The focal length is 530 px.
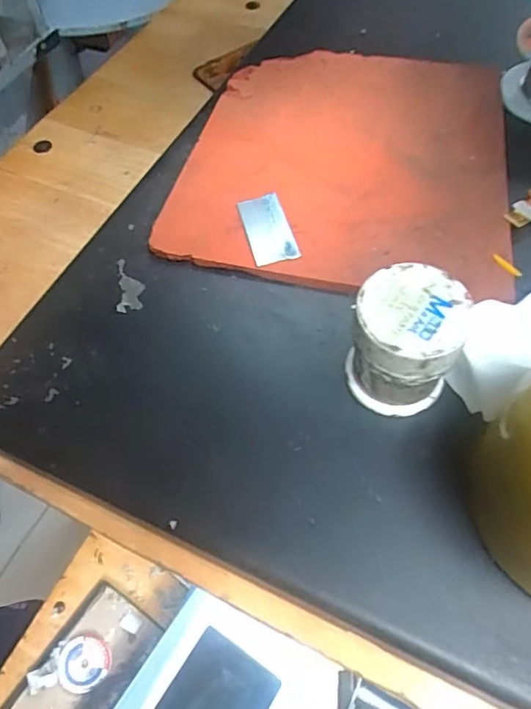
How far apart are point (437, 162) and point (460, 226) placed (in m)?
0.04

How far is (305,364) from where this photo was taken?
0.20 meters

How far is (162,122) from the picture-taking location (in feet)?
1.04

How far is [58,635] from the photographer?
531 millimetres

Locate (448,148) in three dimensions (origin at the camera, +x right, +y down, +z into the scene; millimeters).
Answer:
(84, -94, 242)

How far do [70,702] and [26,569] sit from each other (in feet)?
3.37

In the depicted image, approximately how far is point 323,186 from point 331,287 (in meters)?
0.05

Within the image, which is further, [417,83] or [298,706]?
[298,706]

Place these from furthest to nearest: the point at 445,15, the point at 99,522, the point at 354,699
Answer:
1. the point at 354,699
2. the point at 445,15
3. the point at 99,522

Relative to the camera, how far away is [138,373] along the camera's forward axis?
0.668 feet

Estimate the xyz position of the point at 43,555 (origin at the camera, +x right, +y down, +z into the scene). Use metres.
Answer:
(-0.585, 0.530, 1.396)

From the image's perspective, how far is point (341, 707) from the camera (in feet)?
1.58

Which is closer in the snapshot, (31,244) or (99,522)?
(99,522)

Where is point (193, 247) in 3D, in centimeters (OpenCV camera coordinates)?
(-3.0, -4.5, 22.3)

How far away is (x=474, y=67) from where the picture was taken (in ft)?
0.89

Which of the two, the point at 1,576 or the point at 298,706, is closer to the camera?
the point at 298,706

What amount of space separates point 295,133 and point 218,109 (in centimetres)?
4.6

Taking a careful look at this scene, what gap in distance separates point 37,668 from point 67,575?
0.286 ft

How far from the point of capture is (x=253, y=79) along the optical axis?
0.28 m

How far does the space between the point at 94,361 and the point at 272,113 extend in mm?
152

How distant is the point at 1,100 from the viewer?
3.334 ft

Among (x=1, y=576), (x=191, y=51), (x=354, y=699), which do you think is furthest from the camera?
(x=1, y=576)

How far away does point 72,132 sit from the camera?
313 millimetres
